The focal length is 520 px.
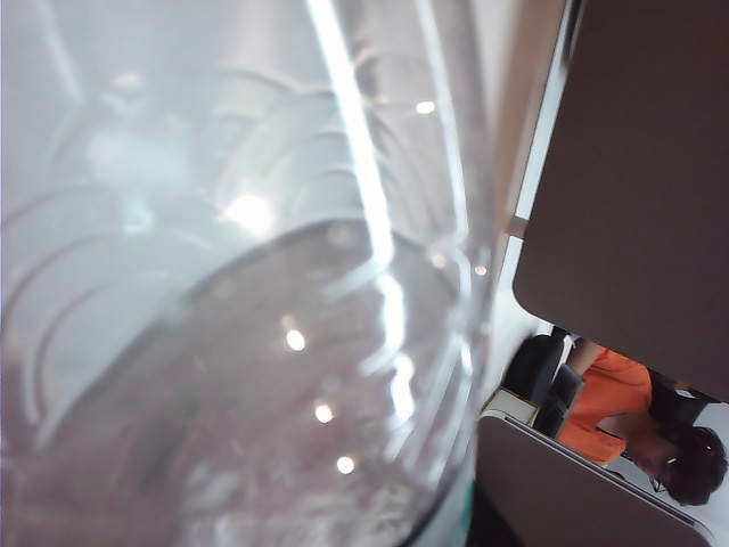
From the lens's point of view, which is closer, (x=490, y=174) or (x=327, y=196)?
(x=327, y=196)

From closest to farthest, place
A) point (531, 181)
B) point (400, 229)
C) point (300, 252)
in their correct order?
point (300, 252) → point (400, 229) → point (531, 181)

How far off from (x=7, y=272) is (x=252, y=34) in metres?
0.13

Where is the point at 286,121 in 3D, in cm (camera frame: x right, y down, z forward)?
(-4.2, -7.5, 25.7)

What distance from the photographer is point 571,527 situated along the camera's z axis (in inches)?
28.93

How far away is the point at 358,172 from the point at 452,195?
14.4cm

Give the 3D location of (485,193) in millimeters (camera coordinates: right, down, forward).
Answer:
(110, -76, 498)

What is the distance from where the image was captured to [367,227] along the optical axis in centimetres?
34.6

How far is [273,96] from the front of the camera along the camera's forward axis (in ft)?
0.81

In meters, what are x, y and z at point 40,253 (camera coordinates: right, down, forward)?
(-0.120, -0.007, 0.189)

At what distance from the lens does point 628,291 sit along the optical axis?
0.53 metres

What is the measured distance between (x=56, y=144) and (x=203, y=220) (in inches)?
2.71

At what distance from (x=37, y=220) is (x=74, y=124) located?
0.04m

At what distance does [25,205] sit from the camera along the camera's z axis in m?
0.18

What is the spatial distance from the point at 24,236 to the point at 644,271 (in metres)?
0.51

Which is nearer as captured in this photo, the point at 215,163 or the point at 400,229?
the point at 215,163

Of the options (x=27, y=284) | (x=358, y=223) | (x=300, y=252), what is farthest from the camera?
(x=358, y=223)

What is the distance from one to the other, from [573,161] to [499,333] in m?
0.32

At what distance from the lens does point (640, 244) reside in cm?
50.1

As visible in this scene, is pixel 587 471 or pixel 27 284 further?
pixel 587 471

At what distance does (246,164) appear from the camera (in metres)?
0.24

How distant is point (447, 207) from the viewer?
437 millimetres

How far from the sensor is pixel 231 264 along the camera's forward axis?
0.848 ft
